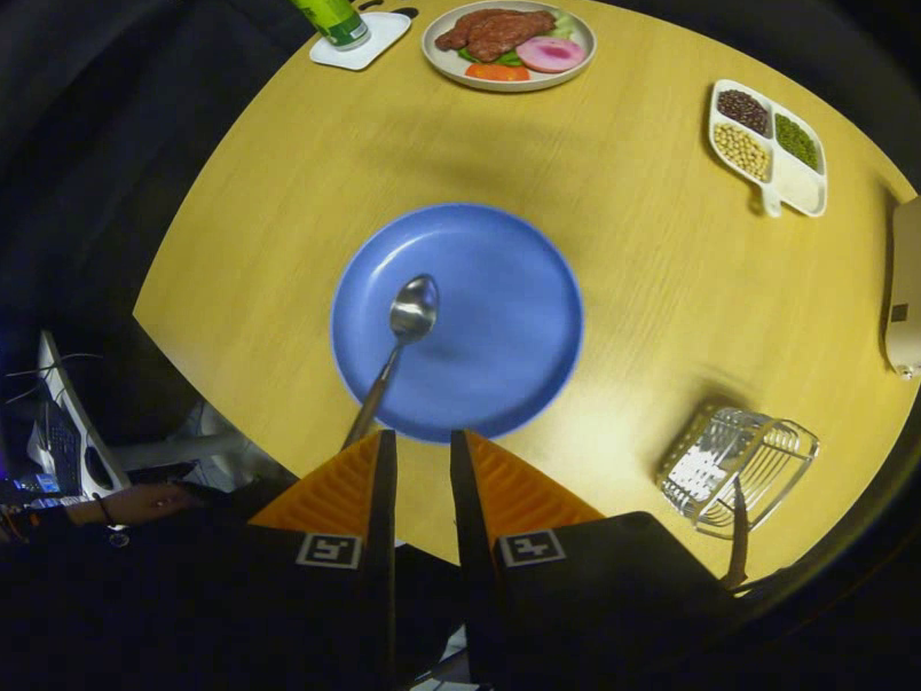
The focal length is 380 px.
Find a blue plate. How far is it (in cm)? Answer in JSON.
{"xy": [518, 266], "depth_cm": 30.0}
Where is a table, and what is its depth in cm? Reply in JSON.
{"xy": [645, 209], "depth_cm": 28.6}
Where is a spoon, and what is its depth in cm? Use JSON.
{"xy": [402, 336], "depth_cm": 31.7}
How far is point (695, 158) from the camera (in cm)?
27.6
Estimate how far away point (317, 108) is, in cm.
42.1
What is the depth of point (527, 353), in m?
0.285
